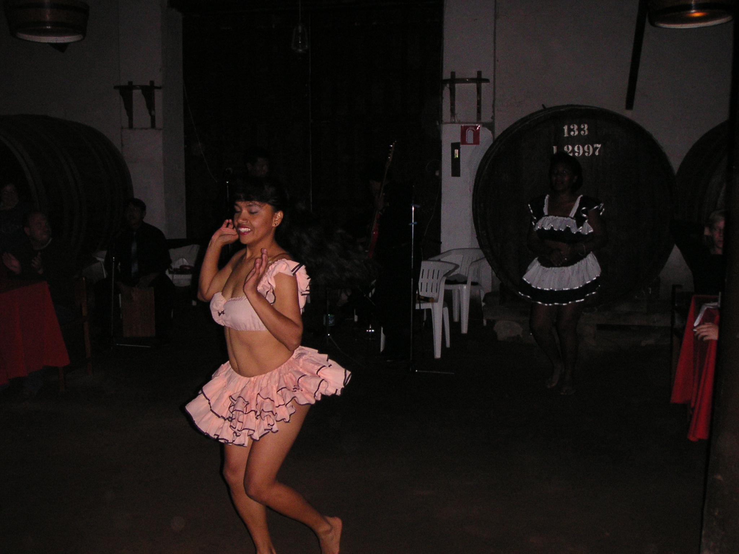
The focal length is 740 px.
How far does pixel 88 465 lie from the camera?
3.21 metres

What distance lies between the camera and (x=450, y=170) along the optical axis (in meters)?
6.34

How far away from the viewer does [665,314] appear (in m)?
5.14

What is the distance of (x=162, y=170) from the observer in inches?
275

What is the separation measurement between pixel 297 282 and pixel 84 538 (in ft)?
4.06

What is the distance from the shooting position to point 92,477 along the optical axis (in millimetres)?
3082

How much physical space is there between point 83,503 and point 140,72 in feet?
16.5

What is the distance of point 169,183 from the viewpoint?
7074mm

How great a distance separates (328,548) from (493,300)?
358cm

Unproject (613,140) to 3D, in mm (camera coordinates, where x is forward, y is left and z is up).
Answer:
(5055, -1666, 932)

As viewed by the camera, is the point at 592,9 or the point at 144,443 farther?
the point at 592,9

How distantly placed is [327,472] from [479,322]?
3.15 m

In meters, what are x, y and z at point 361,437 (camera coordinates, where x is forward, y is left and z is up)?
(3.51, 0.04, -0.76)

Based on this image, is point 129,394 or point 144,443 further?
point 129,394

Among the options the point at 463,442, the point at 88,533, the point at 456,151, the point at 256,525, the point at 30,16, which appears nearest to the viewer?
the point at 256,525

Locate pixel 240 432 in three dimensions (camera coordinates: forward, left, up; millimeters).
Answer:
(2115, 367, -446)

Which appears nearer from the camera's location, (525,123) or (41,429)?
(41,429)

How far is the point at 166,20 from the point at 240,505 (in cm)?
582

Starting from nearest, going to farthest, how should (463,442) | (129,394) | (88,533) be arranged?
(88,533) → (463,442) → (129,394)

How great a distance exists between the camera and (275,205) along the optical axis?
7.40 feet

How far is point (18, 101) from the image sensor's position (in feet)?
24.0

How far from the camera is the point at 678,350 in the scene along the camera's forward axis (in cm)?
396

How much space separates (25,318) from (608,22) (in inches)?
186
